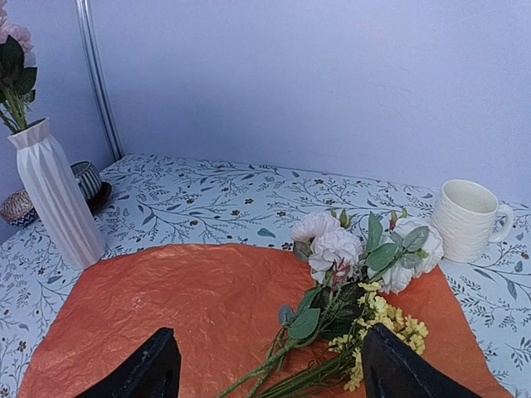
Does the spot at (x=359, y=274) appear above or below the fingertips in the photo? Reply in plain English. The spot at (x=359, y=274) appears above the fingertips in the photo.
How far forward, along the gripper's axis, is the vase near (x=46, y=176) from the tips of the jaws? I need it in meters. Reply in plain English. To be level with the vase near (x=46, y=176), the gripper must still advance 0.228 m.
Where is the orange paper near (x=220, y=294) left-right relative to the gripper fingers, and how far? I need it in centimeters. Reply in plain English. Lining my fingers up with the orange paper near (x=220, y=294) takes a sideways move of 5.5 cm left.
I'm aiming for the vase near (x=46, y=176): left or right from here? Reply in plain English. Compared with the jaws, the vase near (x=46, y=176) is off to the left.
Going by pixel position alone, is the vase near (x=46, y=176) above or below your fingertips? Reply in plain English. The vase near (x=46, y=176) appears above the fingertips in the camera image.
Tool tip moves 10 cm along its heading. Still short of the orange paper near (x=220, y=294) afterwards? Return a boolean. true
